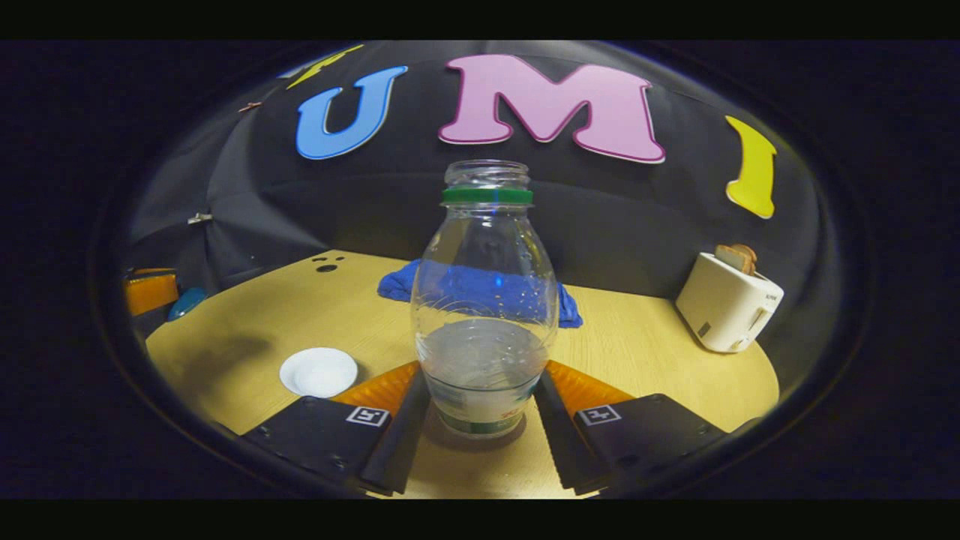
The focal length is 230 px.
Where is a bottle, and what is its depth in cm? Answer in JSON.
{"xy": [484, 302], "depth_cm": 8.5}
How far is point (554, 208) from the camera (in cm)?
38.1
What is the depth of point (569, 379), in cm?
11.0
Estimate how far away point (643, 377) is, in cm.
22.0
